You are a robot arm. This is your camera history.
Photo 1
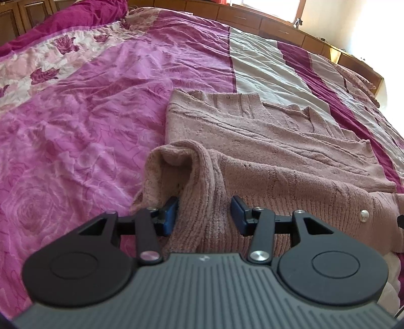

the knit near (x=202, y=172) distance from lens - 0.136 m
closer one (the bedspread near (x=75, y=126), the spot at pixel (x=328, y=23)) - the bedspread near (x=75, y=126)
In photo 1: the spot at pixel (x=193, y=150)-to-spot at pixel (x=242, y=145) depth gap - 0.068 m
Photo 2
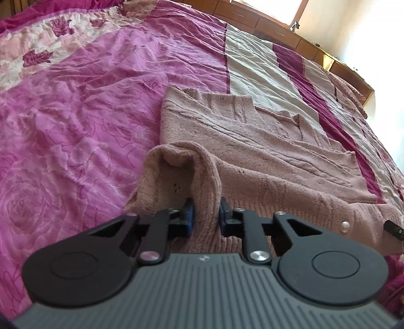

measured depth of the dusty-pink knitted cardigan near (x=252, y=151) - 0.228 m
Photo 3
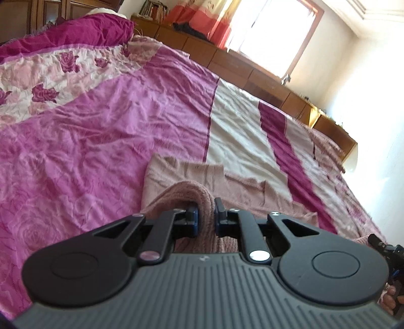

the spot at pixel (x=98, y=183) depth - 0.258 m
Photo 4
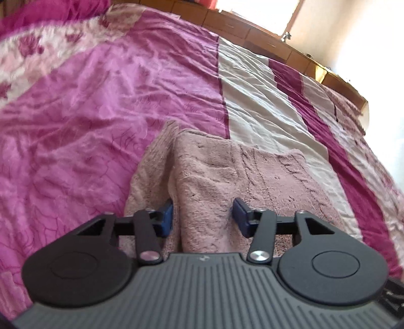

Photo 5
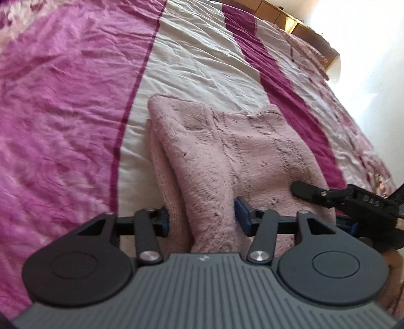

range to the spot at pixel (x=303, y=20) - 2.014 m
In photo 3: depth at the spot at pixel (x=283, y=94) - 2.278 m
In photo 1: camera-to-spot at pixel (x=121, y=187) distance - 0.159 m
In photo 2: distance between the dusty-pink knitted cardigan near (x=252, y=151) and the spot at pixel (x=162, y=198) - 0.133 m
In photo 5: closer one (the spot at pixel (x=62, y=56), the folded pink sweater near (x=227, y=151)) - the folded pink sweater near (x=227, y=151)
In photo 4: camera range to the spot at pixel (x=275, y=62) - 0.832 m
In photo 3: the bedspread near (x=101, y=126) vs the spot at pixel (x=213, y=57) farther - the spot at pixel (x=213, y=57)
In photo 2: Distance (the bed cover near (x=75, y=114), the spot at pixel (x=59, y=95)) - 0.067 m
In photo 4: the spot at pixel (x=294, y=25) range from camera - 1.987 m
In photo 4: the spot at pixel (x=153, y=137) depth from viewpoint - 0.242 m
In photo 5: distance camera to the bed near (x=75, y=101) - 0.205 m
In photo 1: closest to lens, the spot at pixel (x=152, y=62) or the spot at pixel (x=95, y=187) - the spot at pixel (x=95, y=187)
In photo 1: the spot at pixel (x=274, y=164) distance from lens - 0.203 m
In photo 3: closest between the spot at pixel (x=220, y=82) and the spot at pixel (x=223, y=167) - the spot at pixel (x=223, y=167)
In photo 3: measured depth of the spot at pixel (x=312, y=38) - 2.143 m
